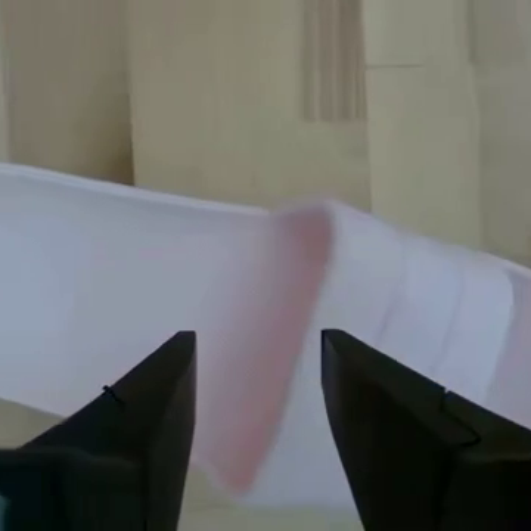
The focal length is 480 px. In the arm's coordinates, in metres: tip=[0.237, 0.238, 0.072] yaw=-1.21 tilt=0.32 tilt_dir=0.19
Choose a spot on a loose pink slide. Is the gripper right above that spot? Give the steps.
Loose pink slide: pixel (224, 325)
Going straight down, the gripper lands at: (233, 315)
Gap right in the picture ≈ -0.003 m
Gap up in the picture ≈ -0.004 m
Picture right, in the arm's axes = (cos(yaw), sin(yaw)) = (cos(-1.21), sin(-1.21)) = (0.353, -0.936)
Picture up, in the arm's axes = (-sin(yaw), cos(yaw)) = (0.936, 0.353)
Move = gap right × picture right + gap up × picture up = -0.003 × (0.353, -0.936) + (-0.004) × (0.936, 0.353) = (-0.005, 0.001) m
Target = tip + move = (0.237, 0.238) + (-0.005, 0.001) = (0.232, 0.239) m
Distance to move = √((-0.005)² + 0.001²) = 0.005 m
Lined up (within 0.02 m)? 0.005 < 0.02, so yes
